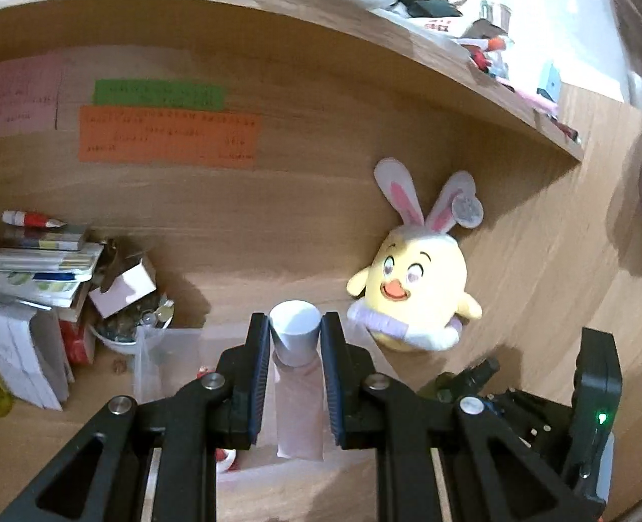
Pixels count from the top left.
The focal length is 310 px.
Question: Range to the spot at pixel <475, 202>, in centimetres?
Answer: 41.8

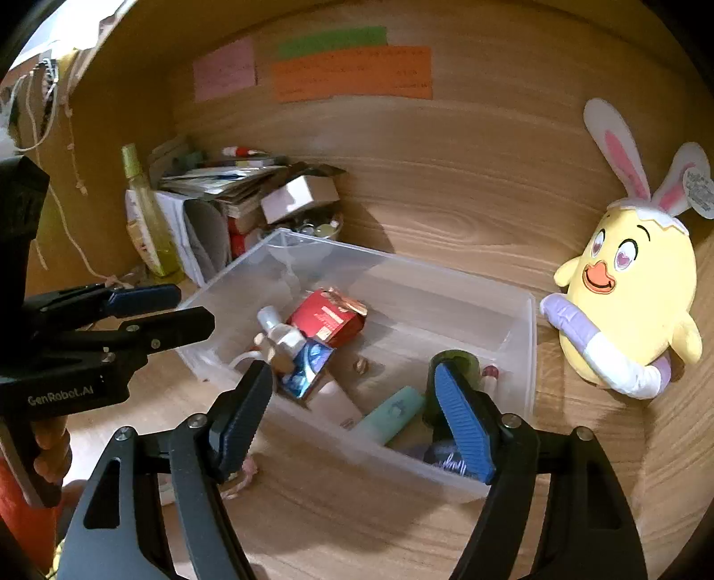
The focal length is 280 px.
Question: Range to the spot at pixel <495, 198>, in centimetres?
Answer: 26.9

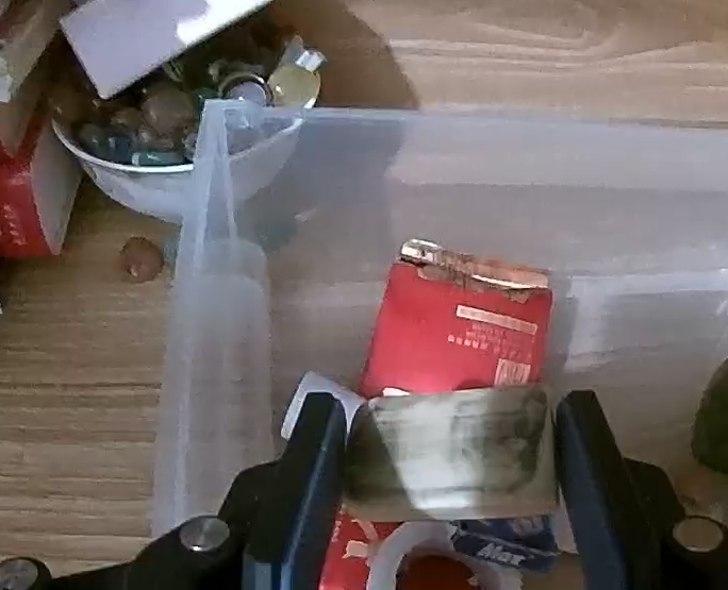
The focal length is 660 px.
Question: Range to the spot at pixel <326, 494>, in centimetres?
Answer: 10.1

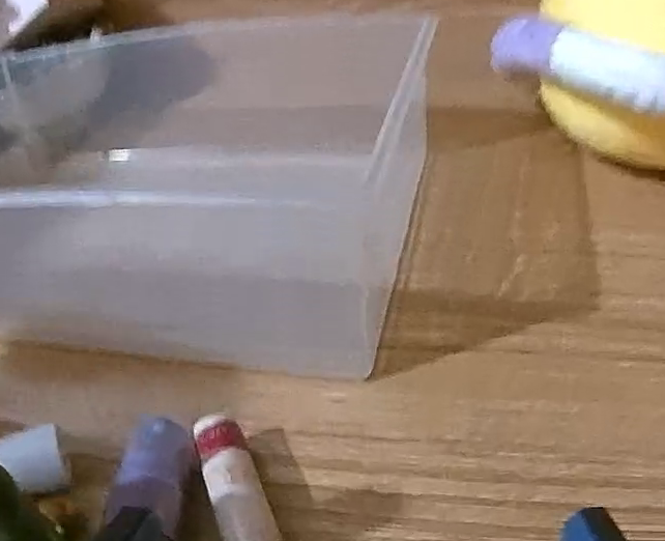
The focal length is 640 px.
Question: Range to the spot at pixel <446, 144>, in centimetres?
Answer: 33.1

